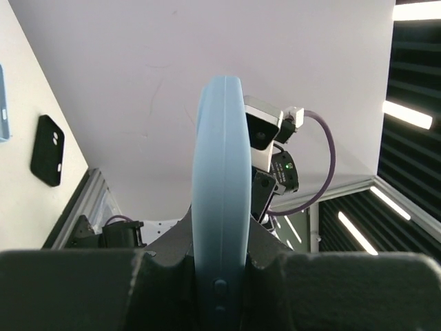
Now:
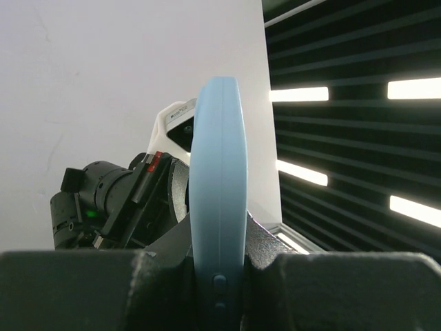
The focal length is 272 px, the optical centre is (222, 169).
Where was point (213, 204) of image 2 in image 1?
moved
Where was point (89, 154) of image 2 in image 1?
[186, 97]
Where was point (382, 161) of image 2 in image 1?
out of view
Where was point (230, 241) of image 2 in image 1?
moved
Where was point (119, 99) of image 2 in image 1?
[215, 37]
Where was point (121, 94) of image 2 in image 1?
[218, 31]
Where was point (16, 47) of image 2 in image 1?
out of view
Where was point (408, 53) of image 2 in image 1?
out of view
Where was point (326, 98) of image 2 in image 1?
out of view
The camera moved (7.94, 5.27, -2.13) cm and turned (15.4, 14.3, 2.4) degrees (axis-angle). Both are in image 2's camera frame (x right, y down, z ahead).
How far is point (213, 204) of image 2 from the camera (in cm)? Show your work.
Match in image 1: it moved, so can't triangulate
Estimated depth ~ 7.0 cm
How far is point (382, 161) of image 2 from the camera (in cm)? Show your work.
Match in image 1: out of view, so can't triangulate
Estimated depth ~ 167.3 cm
